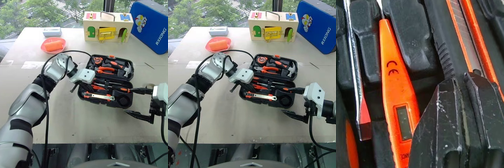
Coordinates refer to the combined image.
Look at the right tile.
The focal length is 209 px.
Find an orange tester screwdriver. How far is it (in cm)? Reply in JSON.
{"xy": [397, 99], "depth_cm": 10.4}
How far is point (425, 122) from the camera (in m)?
0.064
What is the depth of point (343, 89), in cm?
11.1
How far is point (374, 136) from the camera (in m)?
0.104
